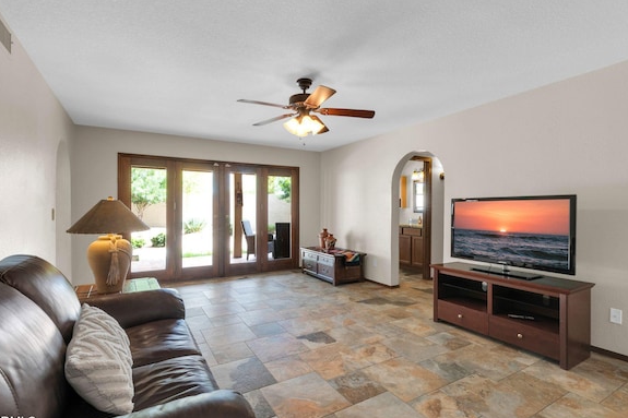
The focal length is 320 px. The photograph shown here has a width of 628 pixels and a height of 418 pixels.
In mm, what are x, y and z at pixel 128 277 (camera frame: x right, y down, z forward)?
(-2962, 1096, 5093)

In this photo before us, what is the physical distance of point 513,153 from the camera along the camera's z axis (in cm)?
346

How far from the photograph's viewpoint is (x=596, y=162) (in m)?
2.87

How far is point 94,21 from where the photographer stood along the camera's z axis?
208 cm

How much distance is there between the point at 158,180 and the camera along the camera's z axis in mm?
5264

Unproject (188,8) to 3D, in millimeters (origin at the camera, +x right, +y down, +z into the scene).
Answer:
(-770, -1228, 1968)

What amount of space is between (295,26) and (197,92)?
1633 mm

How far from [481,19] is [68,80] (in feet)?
11.5

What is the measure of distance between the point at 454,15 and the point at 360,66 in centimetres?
84

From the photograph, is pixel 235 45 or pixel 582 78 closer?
pixel 235 45

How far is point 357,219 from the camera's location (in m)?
5.80

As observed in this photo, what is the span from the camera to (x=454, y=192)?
404 cm

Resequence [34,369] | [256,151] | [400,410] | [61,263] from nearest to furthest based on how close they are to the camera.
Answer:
[34,369]
[400,410]
[61,263]
[256,151]

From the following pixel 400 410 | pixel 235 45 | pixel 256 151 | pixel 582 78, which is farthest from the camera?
pixel 256 151

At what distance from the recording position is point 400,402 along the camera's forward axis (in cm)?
210

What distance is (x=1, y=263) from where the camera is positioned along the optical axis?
1.52 metres

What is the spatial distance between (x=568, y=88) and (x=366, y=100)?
73.0 inches

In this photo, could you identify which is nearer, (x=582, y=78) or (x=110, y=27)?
(x=110, y=27)

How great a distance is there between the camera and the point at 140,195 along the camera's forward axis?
16.8ft

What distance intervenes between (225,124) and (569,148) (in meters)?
4.03

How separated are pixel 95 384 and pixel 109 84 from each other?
2.97 m

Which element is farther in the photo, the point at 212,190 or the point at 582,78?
the point at 212,190

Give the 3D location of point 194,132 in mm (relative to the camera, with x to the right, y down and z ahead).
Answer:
(-1909, -1222, 5145)
